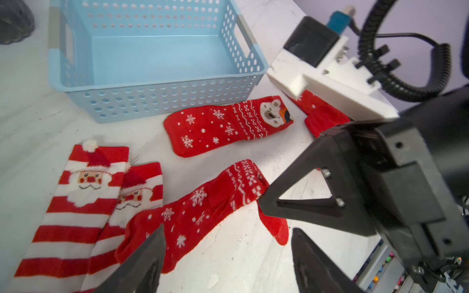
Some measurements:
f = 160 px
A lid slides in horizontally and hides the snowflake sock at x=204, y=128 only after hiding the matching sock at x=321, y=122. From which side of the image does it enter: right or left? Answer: Right.
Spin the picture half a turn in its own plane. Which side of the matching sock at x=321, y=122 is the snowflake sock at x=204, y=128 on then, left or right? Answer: Right.
